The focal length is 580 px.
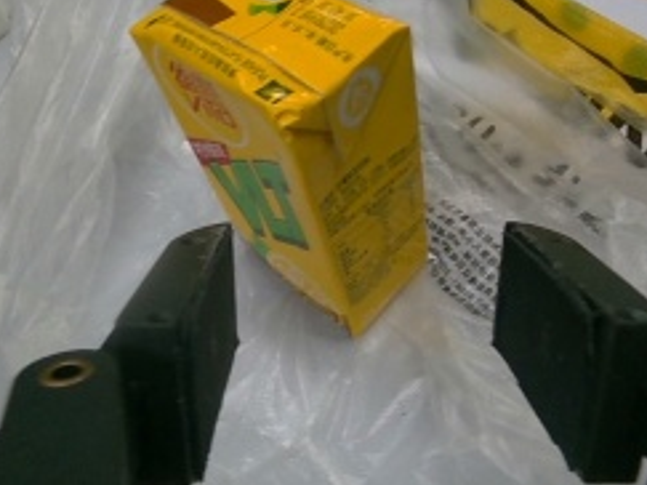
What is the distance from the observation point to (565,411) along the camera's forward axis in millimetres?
80

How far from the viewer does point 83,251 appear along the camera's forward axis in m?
0.26

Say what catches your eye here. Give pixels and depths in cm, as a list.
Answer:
- yellow packet [603,43]: 18.8 cm
- carton [296,131]: 12.3 cm

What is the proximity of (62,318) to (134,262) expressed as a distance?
3.6cm

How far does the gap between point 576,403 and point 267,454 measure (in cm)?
13.2

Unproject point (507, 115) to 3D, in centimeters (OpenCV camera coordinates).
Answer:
(7.7, -5.3, 24.2)

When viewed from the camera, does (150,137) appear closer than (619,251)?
No

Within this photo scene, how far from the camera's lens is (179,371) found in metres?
0.07

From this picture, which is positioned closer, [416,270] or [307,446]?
[307,446]

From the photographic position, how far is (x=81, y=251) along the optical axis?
25.6 cm

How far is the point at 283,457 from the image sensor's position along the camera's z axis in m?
0.19

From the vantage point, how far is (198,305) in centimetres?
7.5

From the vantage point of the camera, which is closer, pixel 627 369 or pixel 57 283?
pixel 627 369

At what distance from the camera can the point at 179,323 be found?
7.0 centimetres

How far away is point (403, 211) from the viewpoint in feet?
0.57

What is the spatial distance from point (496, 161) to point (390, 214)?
0.09 m

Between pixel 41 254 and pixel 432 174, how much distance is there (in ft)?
0.58

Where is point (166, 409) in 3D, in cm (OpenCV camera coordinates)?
(-1.9, 2.1, 7.1)
